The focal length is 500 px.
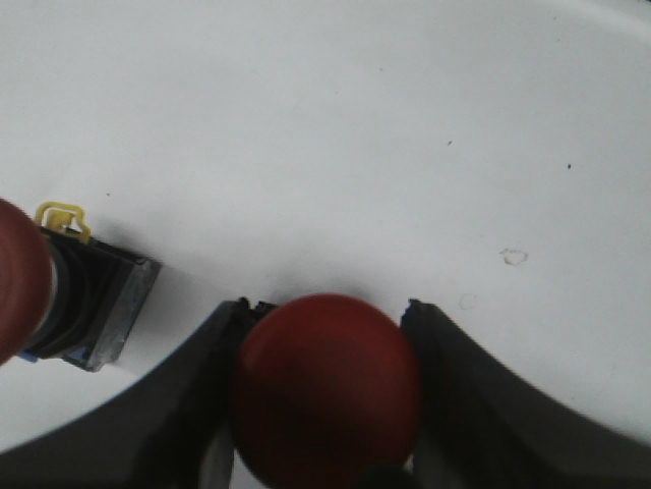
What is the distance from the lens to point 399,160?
0.18 meters

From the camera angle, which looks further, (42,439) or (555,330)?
(555,330)

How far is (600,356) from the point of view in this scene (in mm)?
172

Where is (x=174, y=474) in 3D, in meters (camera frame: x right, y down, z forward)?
(-0.022, 0.036, 0.072)

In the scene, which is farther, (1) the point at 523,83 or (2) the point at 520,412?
(1) the point at 523,83

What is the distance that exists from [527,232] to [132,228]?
0.460ft

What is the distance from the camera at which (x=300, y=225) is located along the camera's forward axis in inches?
7.02

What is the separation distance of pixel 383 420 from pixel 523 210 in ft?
0.37

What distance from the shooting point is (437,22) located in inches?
7.70

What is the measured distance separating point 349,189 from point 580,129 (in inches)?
3.54

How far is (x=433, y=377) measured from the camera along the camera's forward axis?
0.328ft

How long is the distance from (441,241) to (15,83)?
6.57 inches

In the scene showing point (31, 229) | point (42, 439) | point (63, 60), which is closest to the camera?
point (42, 439)

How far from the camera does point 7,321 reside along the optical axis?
3.77 inches

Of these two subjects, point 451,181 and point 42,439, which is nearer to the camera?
point 42,439

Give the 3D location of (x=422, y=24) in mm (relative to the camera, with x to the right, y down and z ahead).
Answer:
(37, -77, 195)

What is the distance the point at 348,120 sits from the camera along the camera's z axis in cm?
18.7

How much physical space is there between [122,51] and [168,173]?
5.2cm

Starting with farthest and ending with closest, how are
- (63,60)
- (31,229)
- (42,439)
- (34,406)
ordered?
(63,60)
(34,406)
(31,229)
(42,439)

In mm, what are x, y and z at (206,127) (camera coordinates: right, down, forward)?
(-44, -35, 185)

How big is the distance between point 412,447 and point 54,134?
162mm

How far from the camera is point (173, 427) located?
0.07 metres

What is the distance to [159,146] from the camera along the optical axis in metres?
0.18
